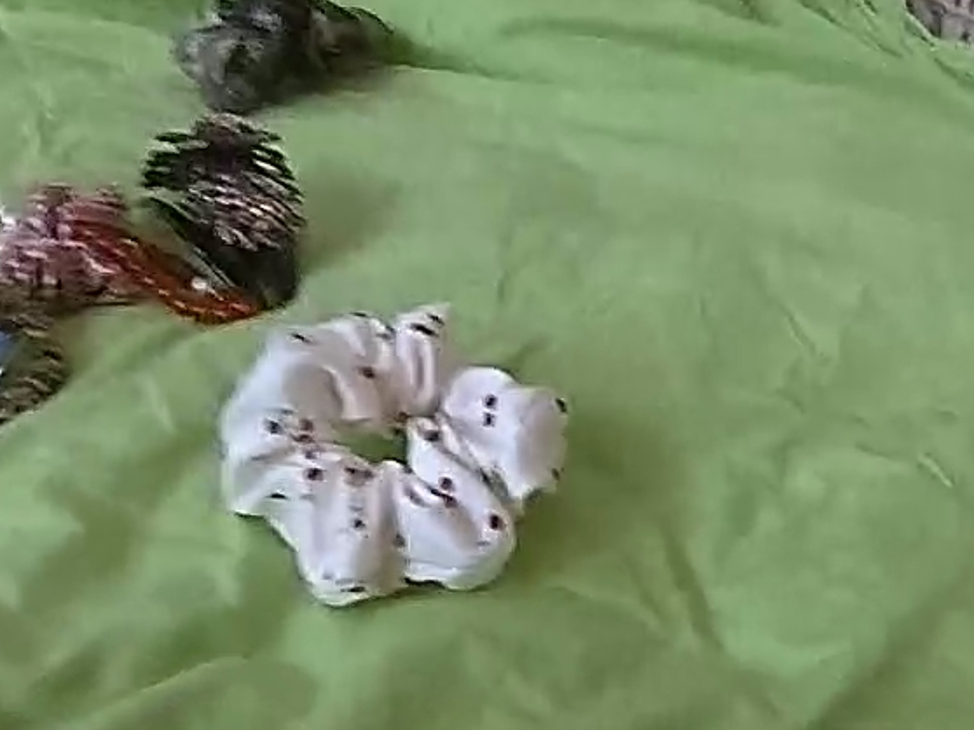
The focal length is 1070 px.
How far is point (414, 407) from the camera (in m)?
0.278
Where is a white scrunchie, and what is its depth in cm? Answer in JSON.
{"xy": [482, 440], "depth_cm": 26.3}
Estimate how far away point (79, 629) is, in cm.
24.5
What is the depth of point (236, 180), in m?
0.390
